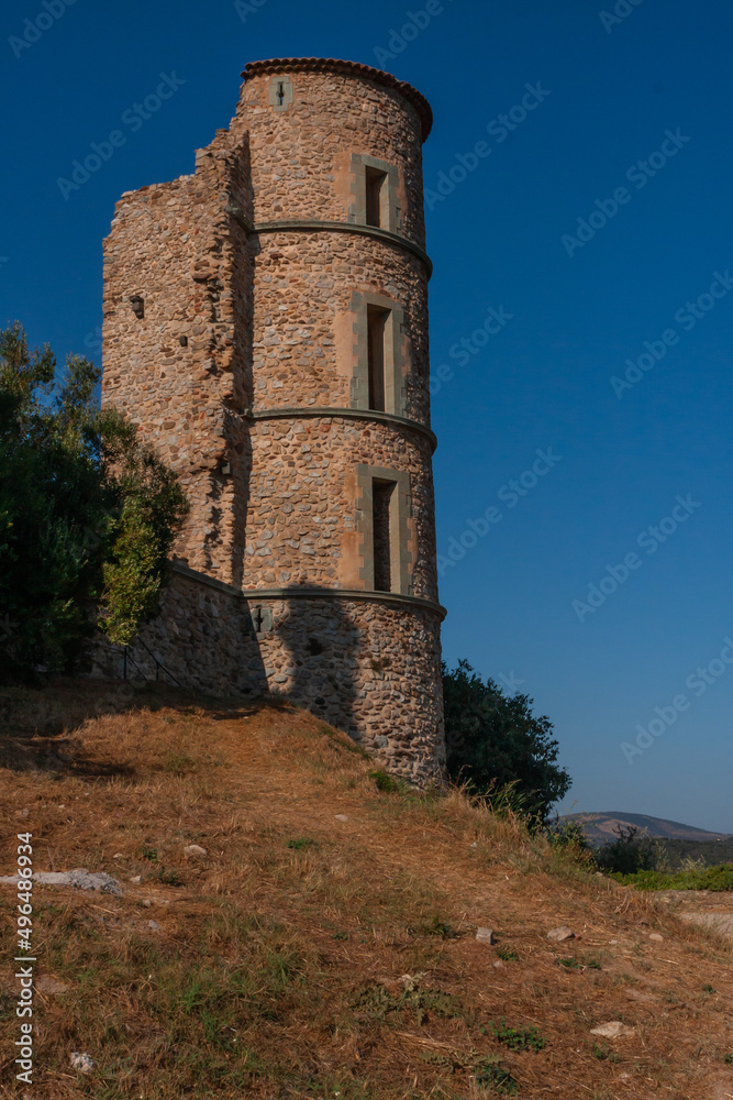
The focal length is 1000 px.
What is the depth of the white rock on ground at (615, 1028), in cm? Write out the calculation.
Edge pixels: (590, 1033), (634, 1028)
True span ≈ 29.5 cm
Span in the image = √((634 - 590)² + (1033 - 1028)²) = 44 px
Depth = focal length × true span / span in the image = 1000 × 29.5 / 44 = 670.5 cm
